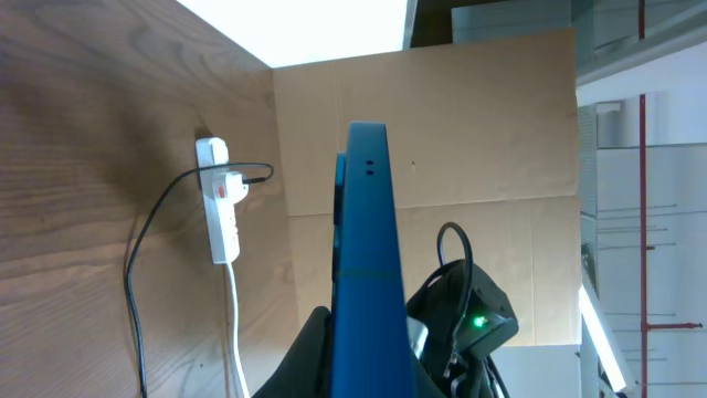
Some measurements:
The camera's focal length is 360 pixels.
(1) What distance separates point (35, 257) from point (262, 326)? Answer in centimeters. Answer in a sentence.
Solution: In the real scene, point (35, 257) and point (262, 326) are separated by 52.9 cm, point to point.
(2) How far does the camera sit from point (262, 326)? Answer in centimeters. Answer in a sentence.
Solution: The distance between the lens and point (262, 326) is 77.3 cm.
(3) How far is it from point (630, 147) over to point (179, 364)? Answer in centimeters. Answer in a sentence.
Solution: The distance separating point (630, 147) and point (179, 364) is roughly 323.8 cm.
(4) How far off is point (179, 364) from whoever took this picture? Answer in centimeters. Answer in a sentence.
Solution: From the look of it, point (179, 364) is 47.8 cm from the camera.
